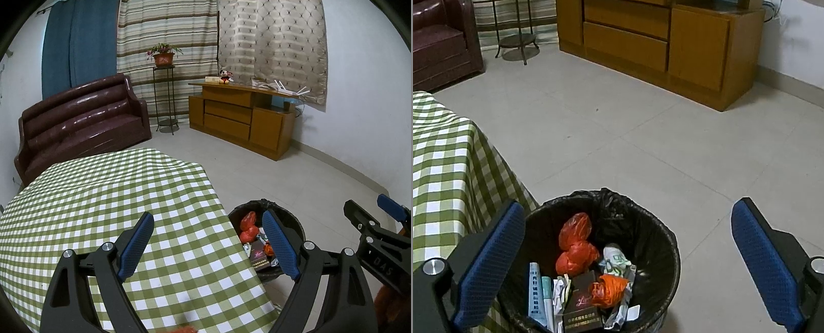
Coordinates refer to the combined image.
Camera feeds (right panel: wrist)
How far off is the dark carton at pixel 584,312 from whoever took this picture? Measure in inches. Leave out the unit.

14.2

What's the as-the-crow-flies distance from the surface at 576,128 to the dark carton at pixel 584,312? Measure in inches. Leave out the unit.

40.6

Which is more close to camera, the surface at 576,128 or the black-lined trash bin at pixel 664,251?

black-lined trash bin at pixel 664,251

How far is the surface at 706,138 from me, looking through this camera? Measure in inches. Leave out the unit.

49.0

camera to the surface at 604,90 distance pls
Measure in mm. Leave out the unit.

1593

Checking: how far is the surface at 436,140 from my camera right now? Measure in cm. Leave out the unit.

31.8

